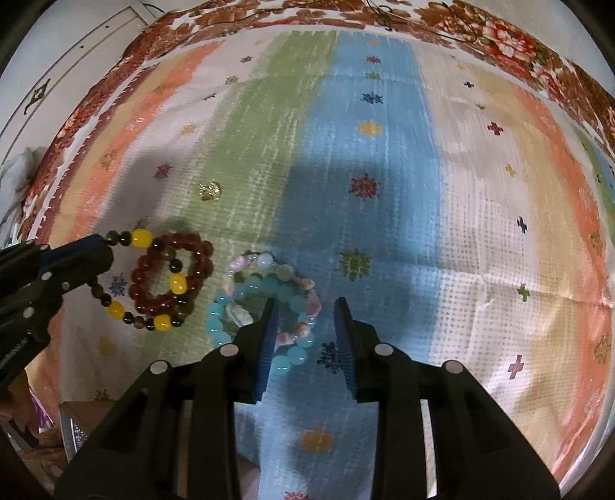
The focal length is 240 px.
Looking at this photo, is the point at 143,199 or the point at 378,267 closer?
the point at 378,267

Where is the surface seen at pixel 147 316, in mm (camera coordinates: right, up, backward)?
(-124, -52, -146)

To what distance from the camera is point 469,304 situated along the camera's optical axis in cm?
12.7

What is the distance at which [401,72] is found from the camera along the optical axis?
0.718 ft

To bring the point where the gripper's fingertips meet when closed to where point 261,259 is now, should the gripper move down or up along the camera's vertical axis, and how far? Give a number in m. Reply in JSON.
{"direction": "up", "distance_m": 0.030}

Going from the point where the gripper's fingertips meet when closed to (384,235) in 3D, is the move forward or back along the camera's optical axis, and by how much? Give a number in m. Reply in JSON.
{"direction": "forward", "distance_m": 0.021}

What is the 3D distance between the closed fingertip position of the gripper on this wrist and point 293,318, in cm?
1.6

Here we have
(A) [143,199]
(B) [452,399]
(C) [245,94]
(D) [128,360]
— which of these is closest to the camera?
(B) [452,399]

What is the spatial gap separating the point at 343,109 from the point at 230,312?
0.200m

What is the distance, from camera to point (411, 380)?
0.197 ft

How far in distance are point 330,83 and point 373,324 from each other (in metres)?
0.243

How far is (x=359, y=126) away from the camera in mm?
184

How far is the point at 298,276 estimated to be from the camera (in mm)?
148

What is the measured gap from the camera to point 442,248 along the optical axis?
14.2 cm

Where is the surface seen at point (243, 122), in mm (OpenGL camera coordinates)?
(-63, 124, -203)

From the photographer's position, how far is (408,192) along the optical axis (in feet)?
0.515

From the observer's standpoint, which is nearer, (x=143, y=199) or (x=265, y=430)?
(x=265, y=430)

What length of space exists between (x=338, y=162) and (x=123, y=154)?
0.880ft

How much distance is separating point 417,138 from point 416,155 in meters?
0.021

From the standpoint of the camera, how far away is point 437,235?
14.5 centimetres

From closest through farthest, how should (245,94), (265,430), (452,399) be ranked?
1. (452,399)
2. (265,430)
3. (245,94)

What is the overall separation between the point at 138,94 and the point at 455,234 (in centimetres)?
52.8

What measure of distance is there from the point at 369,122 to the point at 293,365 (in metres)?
0.201

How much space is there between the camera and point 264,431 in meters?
0.115

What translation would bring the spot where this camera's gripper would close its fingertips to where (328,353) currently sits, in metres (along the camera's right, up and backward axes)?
(0.011, -0.026, -0.002)

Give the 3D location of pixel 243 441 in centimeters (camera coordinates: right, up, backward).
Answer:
(-4.3, -12.7, -11.3)
